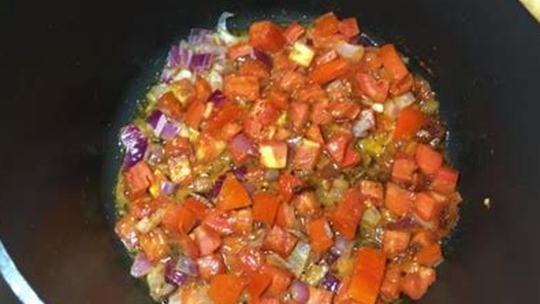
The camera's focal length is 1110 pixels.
Measure the diced tomato near x=367, y=275 for me, longest side.
approx. 2.8 centimetres
Can you estimate how far the chopped red onion near x=133, y=145 is from the diced tomato near x=367, y=275?
approx. 14.7 centimetres
Would you mind estimating how wide the chopped red onion near x=133, y=145 is?
approx. 1.3 centimetres
Planning a pinch grasp on the diced tomato near x=367, y=275: how wide is it?
approx. 1.5 centimetres
